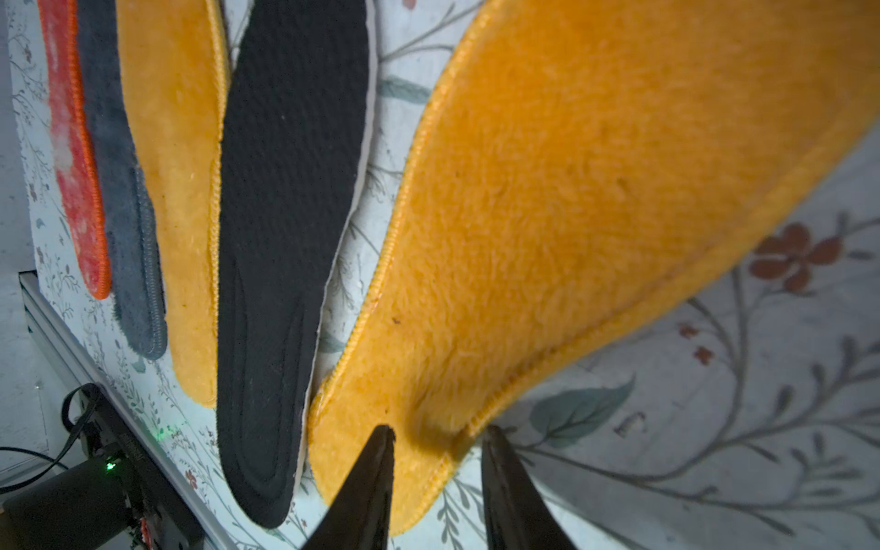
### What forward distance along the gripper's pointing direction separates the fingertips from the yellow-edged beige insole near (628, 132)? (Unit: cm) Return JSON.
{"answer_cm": 1.1}

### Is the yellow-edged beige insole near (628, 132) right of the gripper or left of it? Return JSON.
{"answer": "right"}

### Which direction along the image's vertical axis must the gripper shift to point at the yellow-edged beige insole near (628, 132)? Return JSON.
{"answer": "up"}

